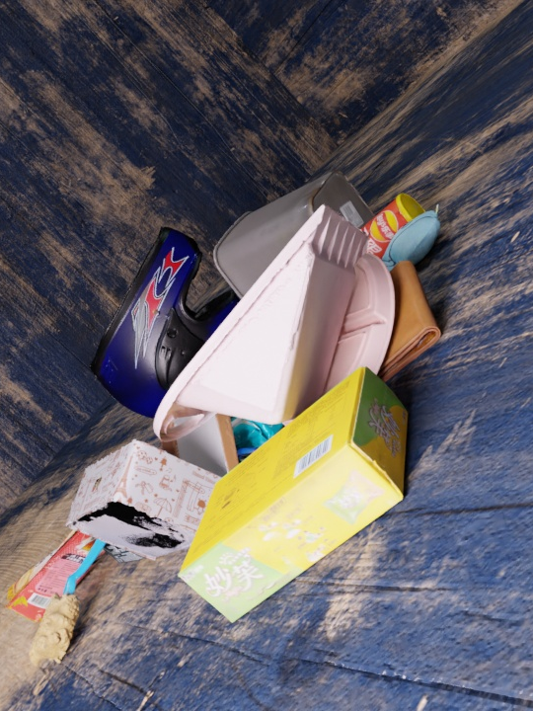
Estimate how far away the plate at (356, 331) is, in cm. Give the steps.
Edge pixels: (366, 253), (328, 390)
Real span ≈ 16.5 cm
Apparent span = √((366 - 328)² + (390 - 253)²) = 142 px
Focal length ≈ 910 px
Depth = focal length × real span / apparent span = 910 × 16.5 / 142 = 105.7 cm
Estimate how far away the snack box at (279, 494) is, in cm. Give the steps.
Edge pixels: (187, 584), (406, 411)
Real span ≈ 25.3 cm
Apparent span = √((406 - 187)² + (584 - 411)²) = 279 px
Depth = focal length × real span / apparent span = 910 × 25.3 / 279 = 82.5 cm
